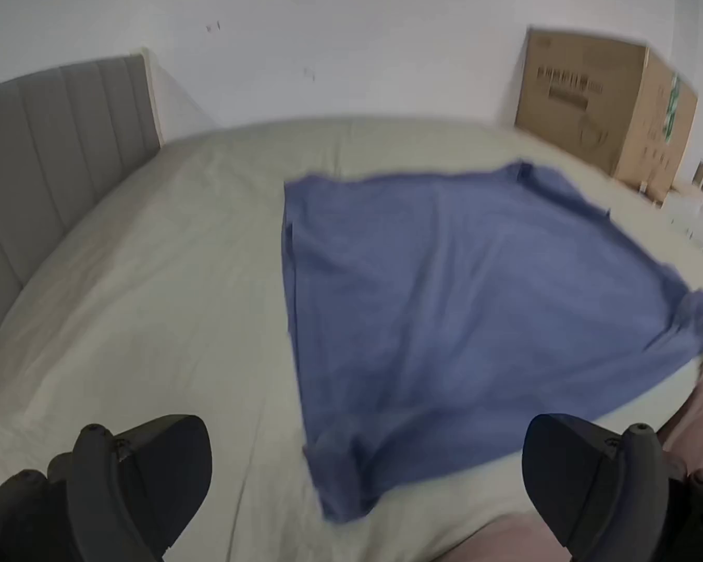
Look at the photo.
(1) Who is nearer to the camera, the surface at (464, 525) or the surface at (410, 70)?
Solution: surface at (464, 525)
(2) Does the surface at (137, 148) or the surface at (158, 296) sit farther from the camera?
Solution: surface at (137, 148)
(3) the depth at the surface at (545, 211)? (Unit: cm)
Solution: 42.2
